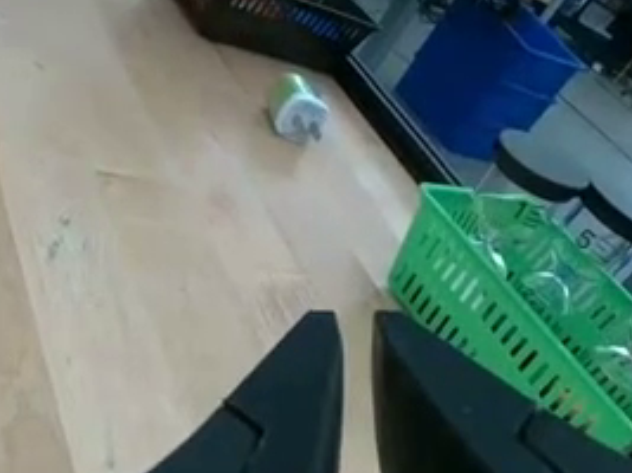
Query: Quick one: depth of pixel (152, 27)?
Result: I'd estimate 50.0 cm.
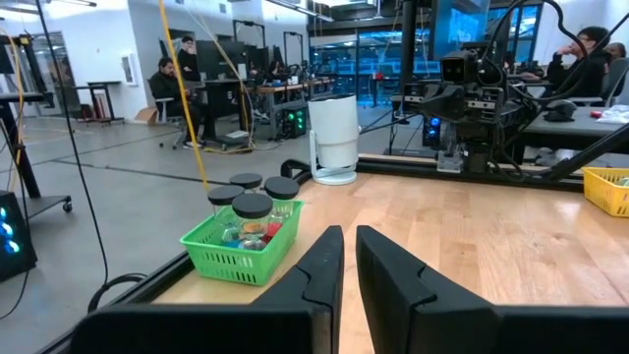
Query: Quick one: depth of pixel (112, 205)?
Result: I'd estimate 264.7 cm.
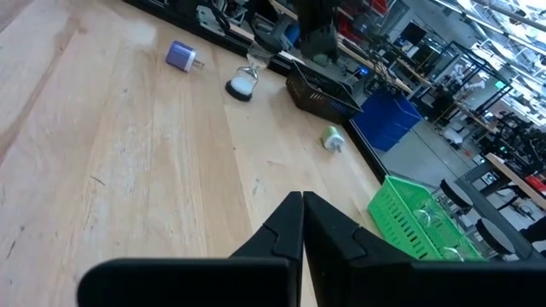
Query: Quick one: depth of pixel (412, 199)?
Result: I'd estimate 44.0 cm.
